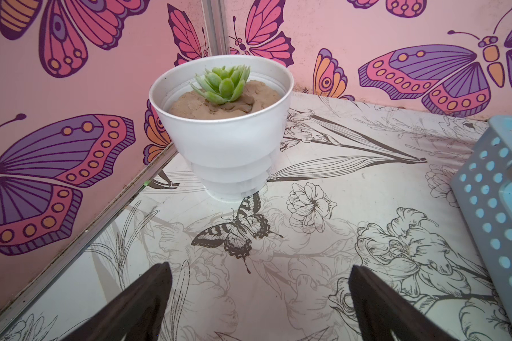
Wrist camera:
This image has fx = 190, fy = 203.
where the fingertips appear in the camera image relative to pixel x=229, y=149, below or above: below
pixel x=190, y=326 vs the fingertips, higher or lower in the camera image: lower
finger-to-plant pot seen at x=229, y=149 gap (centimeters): 9
